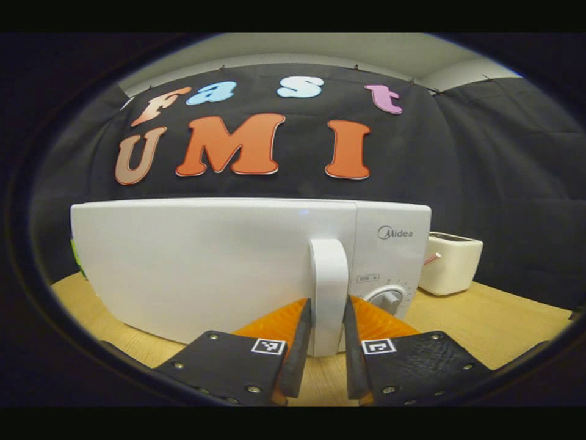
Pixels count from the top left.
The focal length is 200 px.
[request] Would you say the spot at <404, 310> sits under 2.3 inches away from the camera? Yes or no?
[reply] No
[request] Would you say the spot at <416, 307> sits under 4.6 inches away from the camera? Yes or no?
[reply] No
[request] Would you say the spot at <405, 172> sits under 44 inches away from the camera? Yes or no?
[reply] Yes
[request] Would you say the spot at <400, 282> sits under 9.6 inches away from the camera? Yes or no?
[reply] Yes
